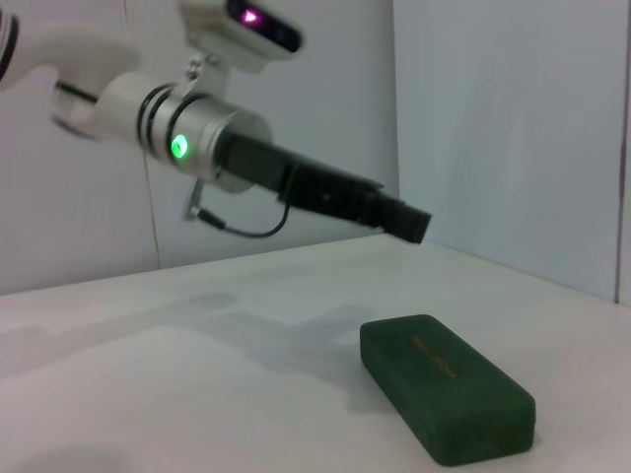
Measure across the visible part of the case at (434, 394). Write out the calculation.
Actual span ≈ 6.8 cm
Opposite edges: (403, 418), (484, 357)
Span in pixels = √((484 − 403)² + (418 − 357)²) = 101 px
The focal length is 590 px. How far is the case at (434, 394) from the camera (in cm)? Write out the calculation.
Depth = focal length × actual span / span in pixels = 590 × 6.8 / 101 = 39.7 cm
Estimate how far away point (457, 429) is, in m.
0.34
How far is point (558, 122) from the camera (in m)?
0.59
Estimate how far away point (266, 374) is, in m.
0.46
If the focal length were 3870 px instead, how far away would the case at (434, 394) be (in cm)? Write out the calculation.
Depth = focal length × actual span / span in pixels = 3870 × 6.8 / 101 = 260.6 cm
